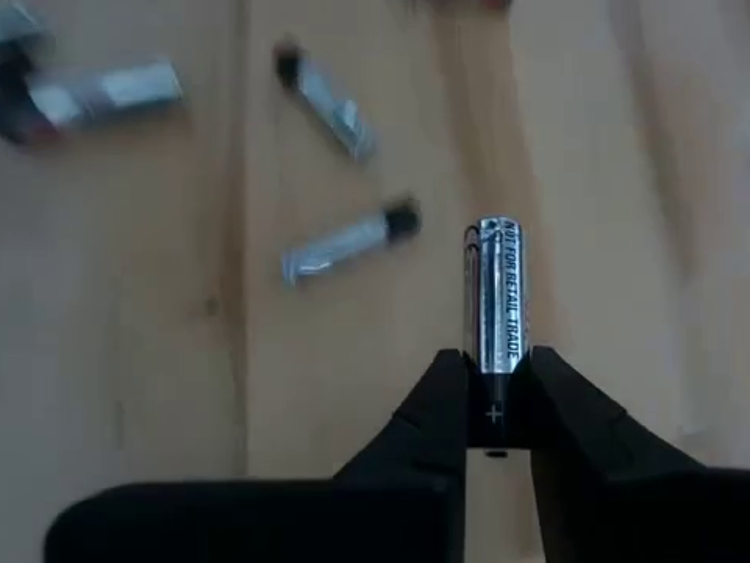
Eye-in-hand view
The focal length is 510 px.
(1) What's the physical length of the silvery battery at column 497, row 344?
Solution: roughly 1.3 inches
(2) Give me the range from the camera to the silvery battery at column 497, row 344.
Solution: roughly 4.0 inches
(3) Is the silvery battery at column 497, row 344's width bigger than 0.9 inches? (yes/no)
Solution: no
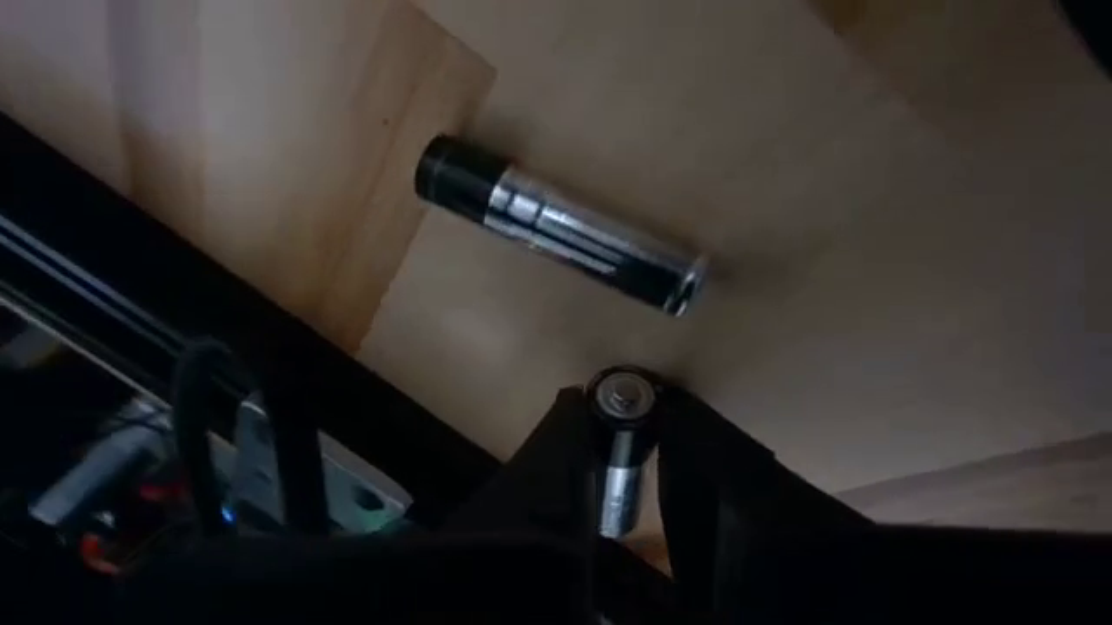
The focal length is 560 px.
(4) What's the physical length of the battery at column 469, row 181?
Solution: roughly 1.6 inches
(5) Give me the range from the camera to the battery at column 469, row 181.
Solution: roughly 2.9 inches
